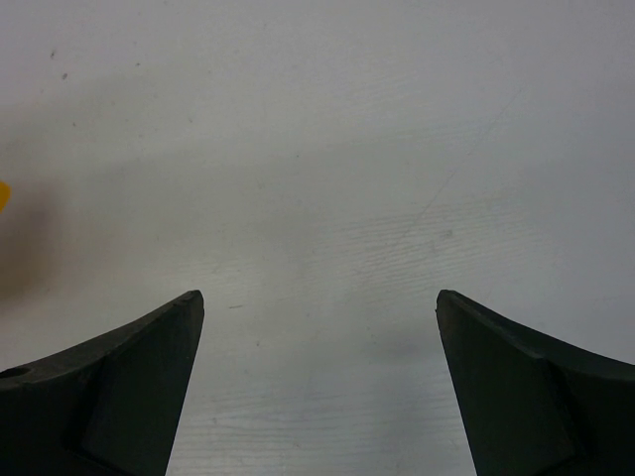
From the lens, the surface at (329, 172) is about 0.270 m away.
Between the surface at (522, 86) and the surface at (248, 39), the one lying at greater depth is the surface at (248, 39).
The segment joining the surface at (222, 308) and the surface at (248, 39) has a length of 0.203 m.
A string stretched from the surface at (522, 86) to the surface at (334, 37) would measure 0.134 m.
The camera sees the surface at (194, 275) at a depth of 0.279 m.
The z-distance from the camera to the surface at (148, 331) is 0.103 m.
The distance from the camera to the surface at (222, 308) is 0.271 m.
